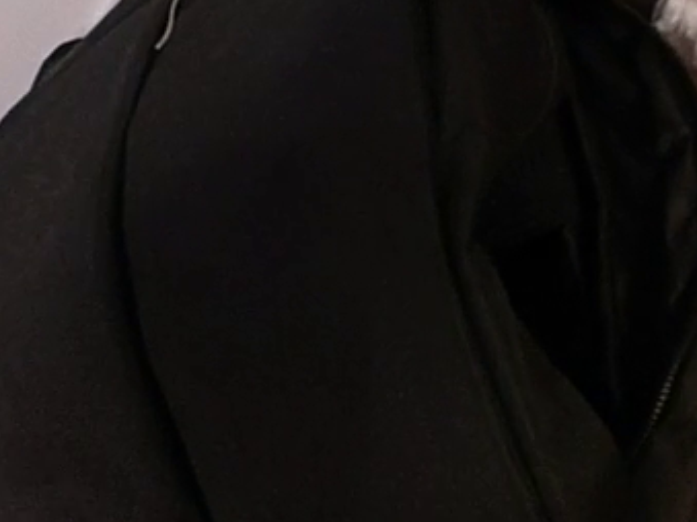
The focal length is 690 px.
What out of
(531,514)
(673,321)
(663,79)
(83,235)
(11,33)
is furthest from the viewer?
(11,33)

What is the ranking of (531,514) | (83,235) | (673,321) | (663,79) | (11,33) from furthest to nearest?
(11,33), (83,235), (663,79), (673,321), (531,514)

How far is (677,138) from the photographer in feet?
0.58

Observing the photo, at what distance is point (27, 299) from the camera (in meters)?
0.22

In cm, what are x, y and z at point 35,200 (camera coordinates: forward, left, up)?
(23.8, 11.5, 2.0)

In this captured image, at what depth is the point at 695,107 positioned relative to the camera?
17.2 cm

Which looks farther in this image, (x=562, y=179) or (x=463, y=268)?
(x=562, y=179)

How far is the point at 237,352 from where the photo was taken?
0.17 metres

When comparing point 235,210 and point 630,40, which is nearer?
point 235,210

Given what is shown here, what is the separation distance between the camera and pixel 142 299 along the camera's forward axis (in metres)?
0.18

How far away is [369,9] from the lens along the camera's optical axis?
152 mm

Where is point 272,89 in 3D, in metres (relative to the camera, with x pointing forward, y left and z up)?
(0.164, 0.019, 0.041)

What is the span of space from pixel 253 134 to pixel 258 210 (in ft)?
0.06

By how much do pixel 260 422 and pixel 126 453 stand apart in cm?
5.6

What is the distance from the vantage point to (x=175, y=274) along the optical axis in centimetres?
17.8

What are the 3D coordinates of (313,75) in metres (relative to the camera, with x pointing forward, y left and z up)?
(0.156, 0.009, 0.042)

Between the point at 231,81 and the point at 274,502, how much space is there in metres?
0.11

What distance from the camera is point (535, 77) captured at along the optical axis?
0.16 metres

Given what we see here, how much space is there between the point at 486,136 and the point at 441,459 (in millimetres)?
66

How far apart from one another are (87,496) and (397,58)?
0.545 ft

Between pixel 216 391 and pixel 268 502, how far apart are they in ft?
0.10

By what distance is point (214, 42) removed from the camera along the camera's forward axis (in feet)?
0.63

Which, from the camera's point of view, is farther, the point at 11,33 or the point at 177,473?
the point at 11,33
